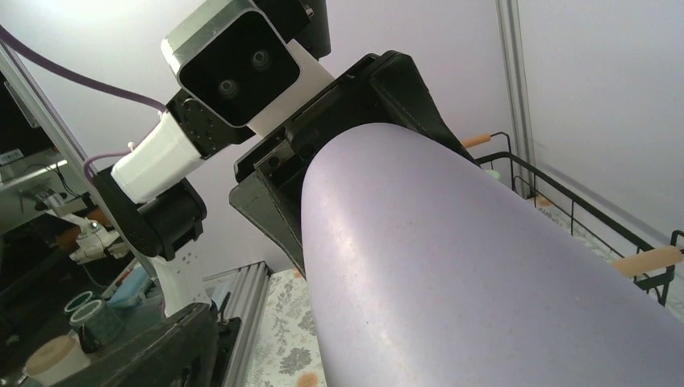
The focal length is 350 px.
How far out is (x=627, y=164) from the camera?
519mm

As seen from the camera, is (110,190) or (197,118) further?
(110,190)

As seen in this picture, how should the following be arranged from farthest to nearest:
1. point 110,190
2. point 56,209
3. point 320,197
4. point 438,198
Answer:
point 56,209 → point 110,190 → point 320,197 → point 438,198

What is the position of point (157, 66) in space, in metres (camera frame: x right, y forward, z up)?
(-0.401, 0.741, 0.281)

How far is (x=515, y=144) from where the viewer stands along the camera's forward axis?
0.826 metres

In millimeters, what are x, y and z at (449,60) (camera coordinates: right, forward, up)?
(229, 743, 292)

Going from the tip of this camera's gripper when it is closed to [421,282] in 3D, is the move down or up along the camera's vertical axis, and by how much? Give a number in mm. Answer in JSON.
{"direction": "up", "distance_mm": 17}

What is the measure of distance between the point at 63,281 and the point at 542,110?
4.137 meters

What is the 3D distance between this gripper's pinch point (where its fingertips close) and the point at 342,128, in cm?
10.1

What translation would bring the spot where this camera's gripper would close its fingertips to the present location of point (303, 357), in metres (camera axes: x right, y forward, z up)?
(-0.075, 0.538, -0.261)

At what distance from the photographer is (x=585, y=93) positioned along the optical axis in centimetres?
56.1

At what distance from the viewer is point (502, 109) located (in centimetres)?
79.0

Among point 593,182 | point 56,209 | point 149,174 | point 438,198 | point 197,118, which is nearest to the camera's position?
point 438,198

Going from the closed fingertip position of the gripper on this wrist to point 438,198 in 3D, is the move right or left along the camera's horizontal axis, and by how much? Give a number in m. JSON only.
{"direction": "right", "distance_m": 0.021}

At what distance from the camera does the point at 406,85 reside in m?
0.151

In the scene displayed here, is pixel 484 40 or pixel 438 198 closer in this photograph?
pixel 438 198

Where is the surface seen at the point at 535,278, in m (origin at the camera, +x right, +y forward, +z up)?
(0.035, 0.062, -0.015)

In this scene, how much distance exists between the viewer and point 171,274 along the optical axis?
499 mm

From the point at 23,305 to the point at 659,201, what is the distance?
4.293 meters

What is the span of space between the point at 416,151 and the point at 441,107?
2.421ft

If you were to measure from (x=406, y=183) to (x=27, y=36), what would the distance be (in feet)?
3.213

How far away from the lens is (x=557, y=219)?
73.2 cm

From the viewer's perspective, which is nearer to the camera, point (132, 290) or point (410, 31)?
point (410, 31)

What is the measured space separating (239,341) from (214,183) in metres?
0.381

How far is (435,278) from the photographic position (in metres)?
0.067

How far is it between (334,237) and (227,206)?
85.4cm

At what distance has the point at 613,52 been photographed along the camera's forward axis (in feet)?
1.553
